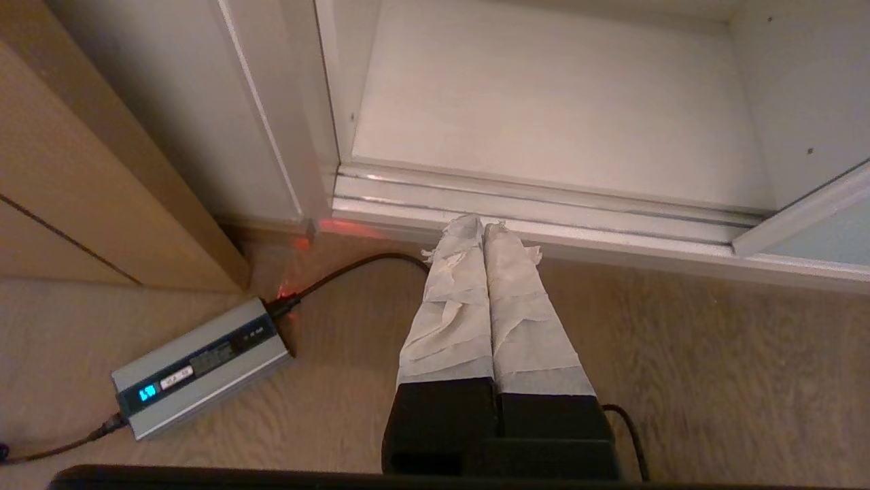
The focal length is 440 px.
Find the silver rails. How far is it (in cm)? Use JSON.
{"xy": [543, 210], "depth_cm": 74.2}
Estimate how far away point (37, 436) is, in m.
0.60
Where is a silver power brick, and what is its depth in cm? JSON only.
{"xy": [196, 364], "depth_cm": 60.5}
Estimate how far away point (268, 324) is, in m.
0.63
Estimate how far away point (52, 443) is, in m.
0.60
